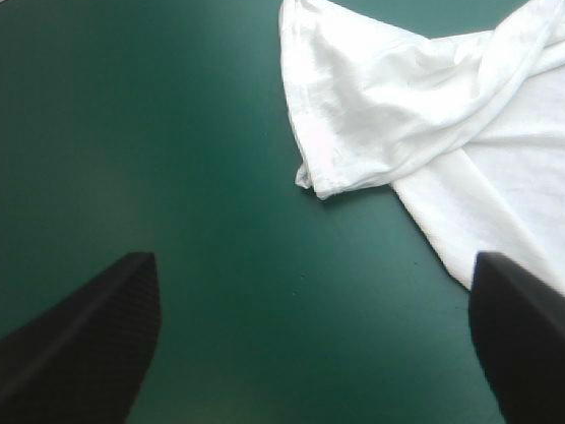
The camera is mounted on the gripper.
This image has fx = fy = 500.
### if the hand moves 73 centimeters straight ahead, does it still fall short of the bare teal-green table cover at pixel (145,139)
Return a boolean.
false

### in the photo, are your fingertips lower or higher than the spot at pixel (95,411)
higher

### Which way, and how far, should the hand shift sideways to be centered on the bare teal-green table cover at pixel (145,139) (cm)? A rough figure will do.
15 centimeters left

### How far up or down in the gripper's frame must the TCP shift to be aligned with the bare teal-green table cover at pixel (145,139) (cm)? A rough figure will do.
8 centimeters down

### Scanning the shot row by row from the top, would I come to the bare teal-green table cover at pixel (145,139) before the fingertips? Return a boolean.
true

